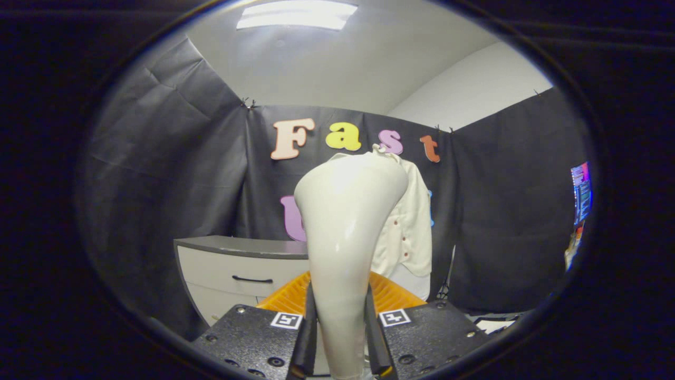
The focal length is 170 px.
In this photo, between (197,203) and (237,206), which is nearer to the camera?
(197,203)

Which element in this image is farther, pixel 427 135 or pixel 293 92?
pixel 293 92

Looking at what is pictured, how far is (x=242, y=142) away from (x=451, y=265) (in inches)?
72.31

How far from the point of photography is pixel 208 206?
646 mm

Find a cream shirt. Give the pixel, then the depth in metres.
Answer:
(409, 232), 0.659 metres

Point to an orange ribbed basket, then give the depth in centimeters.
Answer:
(288, 297), 9.0 centimeters

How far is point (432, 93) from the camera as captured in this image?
1.66 metres

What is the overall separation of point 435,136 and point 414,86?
55.36 inches

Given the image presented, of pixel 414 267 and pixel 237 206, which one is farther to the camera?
pixel 237 206

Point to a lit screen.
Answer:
(579, 192)

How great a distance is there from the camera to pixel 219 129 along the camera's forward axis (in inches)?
28.88

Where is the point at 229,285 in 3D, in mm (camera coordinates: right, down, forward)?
(-309, 281, 343)

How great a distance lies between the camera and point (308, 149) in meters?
1.01

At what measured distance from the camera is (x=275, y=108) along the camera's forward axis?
100.9 centimetres

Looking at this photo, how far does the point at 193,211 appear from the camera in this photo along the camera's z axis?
578 millimetres

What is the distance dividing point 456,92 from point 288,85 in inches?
85.41

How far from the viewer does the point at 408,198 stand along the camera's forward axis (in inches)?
27.90

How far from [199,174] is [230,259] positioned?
571mm

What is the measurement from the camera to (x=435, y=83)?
5.203 ft

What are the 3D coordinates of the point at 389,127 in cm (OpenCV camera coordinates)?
(38.6, -61.6, 120.8)

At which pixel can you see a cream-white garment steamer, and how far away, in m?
(345, 232), 0.105 m
